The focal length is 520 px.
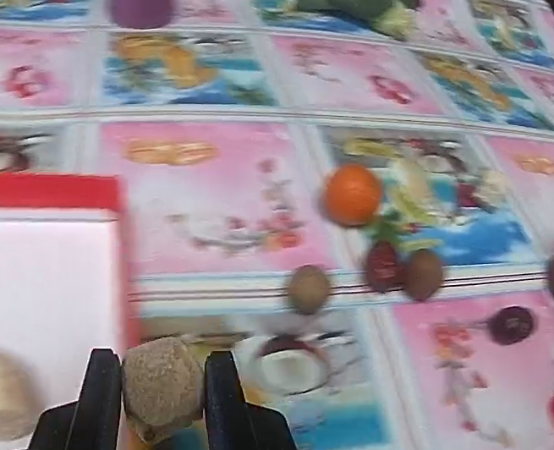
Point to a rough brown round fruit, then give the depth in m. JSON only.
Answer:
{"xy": [162, 392], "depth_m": 0.120}

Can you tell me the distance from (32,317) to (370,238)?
182mm

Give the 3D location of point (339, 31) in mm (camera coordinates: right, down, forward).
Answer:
(70, -193, 504)

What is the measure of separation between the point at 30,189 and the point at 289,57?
0.904 feet

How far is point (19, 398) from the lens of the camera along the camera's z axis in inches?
6.17

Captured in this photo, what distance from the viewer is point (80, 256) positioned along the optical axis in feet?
0.77

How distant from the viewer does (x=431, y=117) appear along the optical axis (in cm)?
40.7

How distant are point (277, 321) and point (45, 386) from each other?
10.7 cm

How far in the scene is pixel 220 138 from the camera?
0.33m

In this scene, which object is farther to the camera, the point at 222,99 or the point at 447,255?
the point at 222,99

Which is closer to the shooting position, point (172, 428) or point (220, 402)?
point (220, 402)

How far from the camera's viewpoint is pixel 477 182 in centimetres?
35.2

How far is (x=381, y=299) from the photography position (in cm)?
26.0

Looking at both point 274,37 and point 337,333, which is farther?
point 274,37

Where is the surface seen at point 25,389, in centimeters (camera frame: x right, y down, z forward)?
(-8.7, 6.0, 16.4)

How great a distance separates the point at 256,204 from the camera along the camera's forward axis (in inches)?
11.52

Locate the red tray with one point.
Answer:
[130, 283]

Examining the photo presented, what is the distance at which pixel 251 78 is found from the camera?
397 millimetres

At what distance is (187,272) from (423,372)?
12.3 cm
